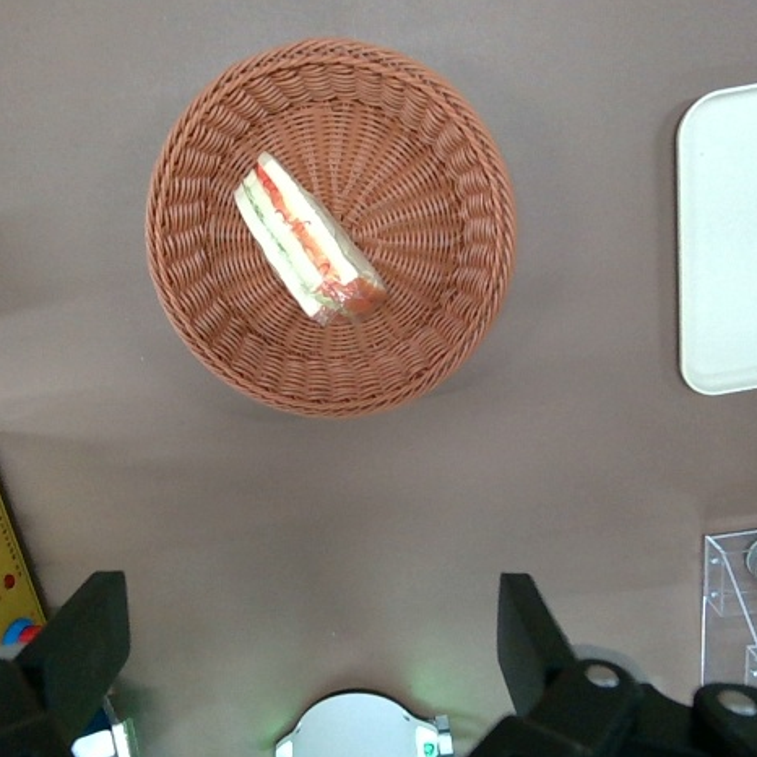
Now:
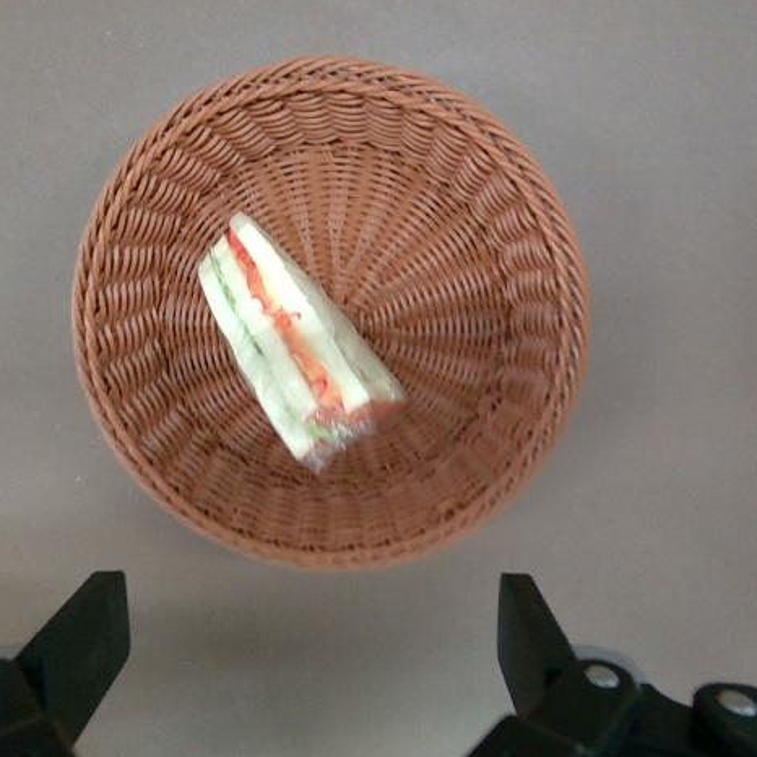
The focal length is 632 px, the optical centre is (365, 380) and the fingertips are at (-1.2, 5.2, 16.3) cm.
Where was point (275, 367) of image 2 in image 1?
[293, 258]
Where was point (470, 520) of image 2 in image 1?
[433, 378]
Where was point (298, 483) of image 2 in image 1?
[307, 358]
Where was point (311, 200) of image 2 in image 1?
[316, 143]
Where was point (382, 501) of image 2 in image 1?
[370, 368]
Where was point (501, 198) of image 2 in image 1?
[453, 141]
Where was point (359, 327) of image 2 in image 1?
[352, 237]
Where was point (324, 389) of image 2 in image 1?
[327, 270]
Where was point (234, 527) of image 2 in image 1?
[262, 385]
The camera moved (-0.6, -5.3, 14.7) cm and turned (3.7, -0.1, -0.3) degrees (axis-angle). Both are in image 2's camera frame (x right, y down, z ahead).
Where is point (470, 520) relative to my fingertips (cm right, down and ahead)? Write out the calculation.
In image 1: (433, 378)
Lens distortion: small
Corrected for the turn = (433, 378) rotated by (-3.7, 0.1, 0.3) degrees = (434, 419)
Parallax in y = 419 − 520 = -101 px
Pixels from centre = 419 − 380 = 39 px
Depth = (focal length × move down − pixels from centre × move ahead) ÷ parallax = (632 × (-5.3) − 39 × 14.7) ÷ (-101) = (-3349.6 − 573.3) ÷ (-101) = -3922.9 ÷ (-101) = 38.8 cm
Right of the camera = (x − centre x) × depth ÷ focal length = (470 − 365) × 38.8 ÷ 632 = 6.4 cm
Down from the camera = (y − centre y) × depth ÷ focal length = (520 − 380) × 38.8 ÷ 632 = 8.6 cm
Offset = (right, down, depth) − fingertips = (6.4, 8.6, 38.8) − (-1.2, 5.2, 16.3) = (7.6, 3.4, 22.5) cm
Between the fingers? no
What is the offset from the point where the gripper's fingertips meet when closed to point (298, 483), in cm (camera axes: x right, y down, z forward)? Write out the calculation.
In image 1: (307, 358)
Lens distortion: small
Corrected for the turn = (307, 358) rotated by (-3.7, 0.1, 0.3) degrees = (308, 399)
Parallax in y = 399 − 483 = -84 px
Pixels from centre = 399 − 380 = 19 px
Depth = (focal length × move down − pixels from centre × move ahead) ÷ parallax = (632 × (-5.3) − 19 × 14.7) ÷ (-84) = (-3349.6 − 279.3) ÷ (-84) = -3628.9 ÷ (-84) = 43.2 cm
Right of the camera = (x − centre x) × depth ÷ focal length = (298 − 365) × 43.2 ÷ 632 = -4.6 cm
Down from the camera = (y − centre y) × depth ÷ focal length = (483 − 380) × 43.2 ÷ 632 = 7.0 cm
Offset = (right, down, depth) − fingertips = (-4.6, 7.0, 43.2) − (-1.2, 5.2, 16.3) = (-3.4, 1.8, 26.9) cm
Between the fingers? no
